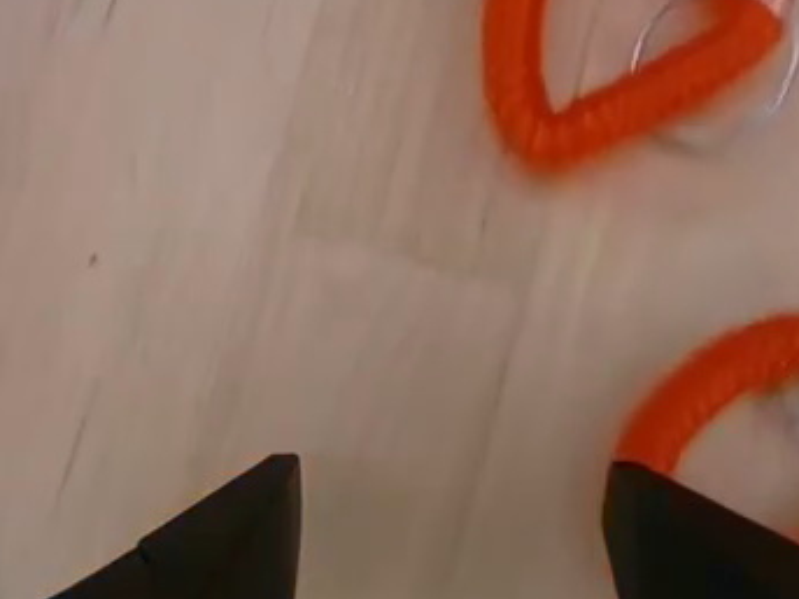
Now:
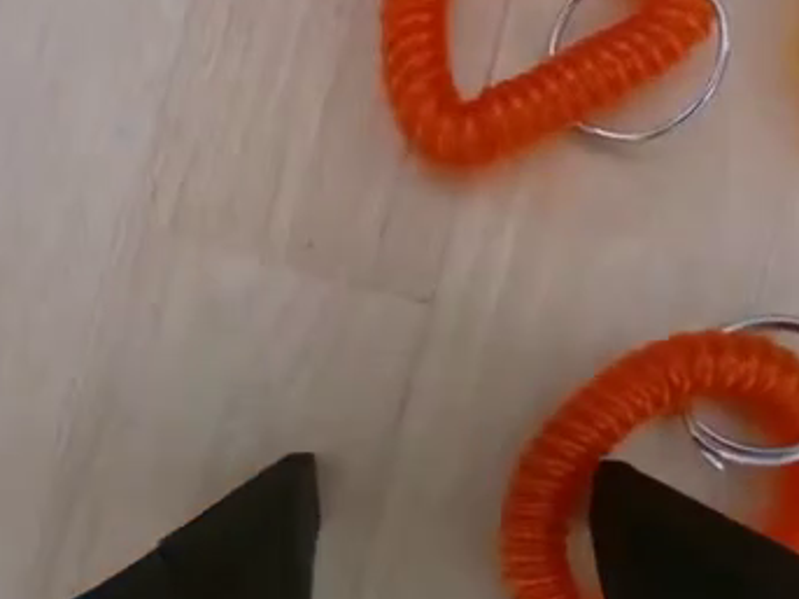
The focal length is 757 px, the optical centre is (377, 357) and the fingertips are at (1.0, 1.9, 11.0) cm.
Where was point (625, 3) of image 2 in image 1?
[703, 19]
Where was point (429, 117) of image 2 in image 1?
[525, 125]
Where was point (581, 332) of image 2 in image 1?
[667, 316]
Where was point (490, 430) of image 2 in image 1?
[583, 406]
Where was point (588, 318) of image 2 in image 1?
[673, 303]
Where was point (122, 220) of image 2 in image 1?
[254, 224]
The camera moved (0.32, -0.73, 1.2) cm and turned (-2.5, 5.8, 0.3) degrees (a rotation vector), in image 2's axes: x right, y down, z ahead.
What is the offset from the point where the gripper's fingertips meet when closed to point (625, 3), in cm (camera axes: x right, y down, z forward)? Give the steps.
In image 1: (703, 19)
Lens distortion: small
Without the rotation = (703, 19) rotated by (2.5, -5.8, -0.3) degrees = (619, -9)
Parallax in y = -9 - 3 = -12 px
Pixels from centre = -9 - 357 = -366 px
Depth = (focal length * move down - pixels from centre * move ahead) / parallax = (757 * (-0.73) - (-366) * 1.2) / (-12) = (-552.61 - (-439.2)) / (-12) = -113.41 / (-12) = 9.5 cm
Right of the camera = (x - centre x) * depth / focal length = (625 - 377) * 9.5 / 757 = 3.1 cm
Down from the camera = (y - centre y) * depth / focal length = (3 - 357) * 9.5 / 757 = -4.4 cm
Offset = (right, down, depth) - fingertips = (3.1, -4.4, 9.5) - (1.0, 1.9, 11.0) = (2.1, -6.3, -1.5) cm
Between the fingers? no
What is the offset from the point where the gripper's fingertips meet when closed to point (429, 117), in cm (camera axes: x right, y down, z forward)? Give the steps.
In image 1: (525, 125)
Lens distortion: small
Without the rotation = (525, 125) rotated by (2.5, -5.8, -0.3) degrees = (447, 91)
Parallax in y = 91 - 117 = -26 px
Pixels from centre = 91 - 357 = -266 px
Depth = (focal length * move down - pixels from centre * move ahead) / parallax = (757 * (-0.73) - (-266) * 1.2) / (-26) = (-552.61 - (-319.2)) / (-26) = -233.41 / (-26) = 9.0 cm
Right of the camera = (x - centre x) * depth / focal length = (429 - 377) * 9.0 / 757 = 0.6 cm
Down from the camera = (y - centre y) * depth / focal length = (117 - 357) * 9.0 / 757 = -2.9 cm
Offset = (right, down, depth) - fingertips = (0.6, -2.9, 9.0) - (1.0, 1.9, 11.0) = (-0.4, -4.8, -2.0) cm
Between the fingers? no
